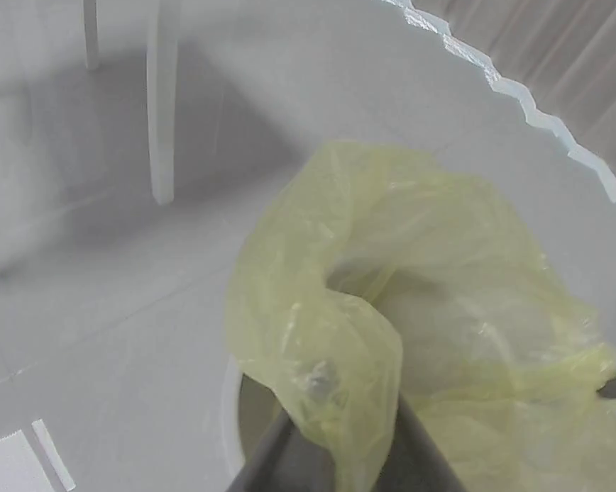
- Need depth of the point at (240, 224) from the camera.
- 55.8 cm
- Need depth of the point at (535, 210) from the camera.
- 78.9 cm
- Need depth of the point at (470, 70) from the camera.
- 110.8 cm
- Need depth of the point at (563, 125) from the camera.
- 104.4 cm
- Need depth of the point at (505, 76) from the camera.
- 108.9 cm
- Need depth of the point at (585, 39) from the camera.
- 84.0 cm
